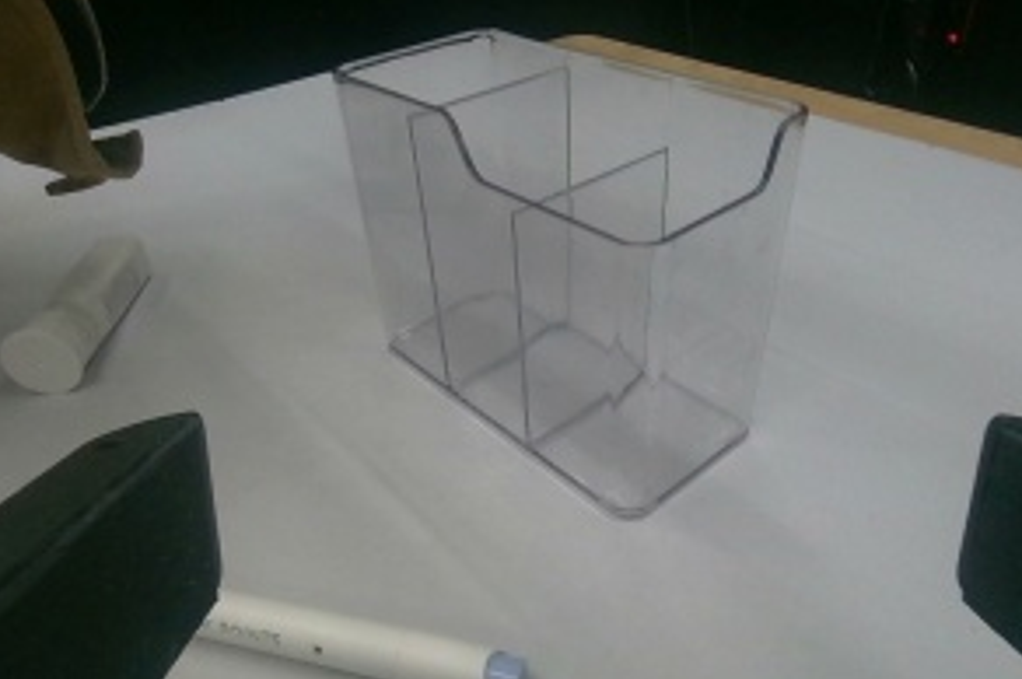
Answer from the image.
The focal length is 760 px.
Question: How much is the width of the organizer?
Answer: Roughly 12.9 centimetres

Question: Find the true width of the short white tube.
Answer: Roughly 2.5 centimetres

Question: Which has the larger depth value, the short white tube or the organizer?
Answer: The short white tube

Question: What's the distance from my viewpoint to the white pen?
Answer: Roughly 17.6 centimetres

